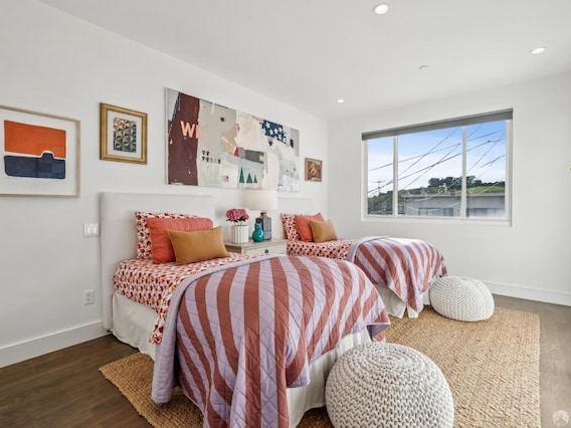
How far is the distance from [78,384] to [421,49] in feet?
12.5

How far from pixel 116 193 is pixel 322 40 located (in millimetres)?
2260

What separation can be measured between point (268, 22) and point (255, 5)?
0.22 metres

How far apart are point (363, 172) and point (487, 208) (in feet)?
6.25

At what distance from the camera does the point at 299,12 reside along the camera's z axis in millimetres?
2332

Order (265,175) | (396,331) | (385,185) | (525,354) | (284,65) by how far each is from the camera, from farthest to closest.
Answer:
(385,185)
(265,175)
(284,65)
(396,331)
(525,354)

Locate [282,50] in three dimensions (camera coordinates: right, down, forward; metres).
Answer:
(-0.02, -1.58, 2.92)

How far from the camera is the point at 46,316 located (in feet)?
7.74

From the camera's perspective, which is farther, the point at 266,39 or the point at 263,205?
the point at 263,205

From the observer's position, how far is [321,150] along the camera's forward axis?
523 cm

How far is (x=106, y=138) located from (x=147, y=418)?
2.16 meters

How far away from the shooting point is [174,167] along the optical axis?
3.12m

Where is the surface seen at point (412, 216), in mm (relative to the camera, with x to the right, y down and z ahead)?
(1968, 39, 4576)

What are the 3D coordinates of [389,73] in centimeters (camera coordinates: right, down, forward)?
(119, -159, 338)

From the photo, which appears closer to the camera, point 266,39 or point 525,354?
point 525,354

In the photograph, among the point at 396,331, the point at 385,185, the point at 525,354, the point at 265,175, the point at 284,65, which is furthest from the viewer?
the point at 385,185

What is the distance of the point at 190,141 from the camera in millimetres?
3249

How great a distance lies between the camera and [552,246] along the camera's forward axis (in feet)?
11.0

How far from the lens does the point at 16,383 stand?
196 cm

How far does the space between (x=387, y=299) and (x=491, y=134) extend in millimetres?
2740

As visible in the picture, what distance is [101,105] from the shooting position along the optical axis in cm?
261

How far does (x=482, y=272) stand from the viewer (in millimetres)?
3836

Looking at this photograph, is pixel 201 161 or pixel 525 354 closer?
pixel 525 354
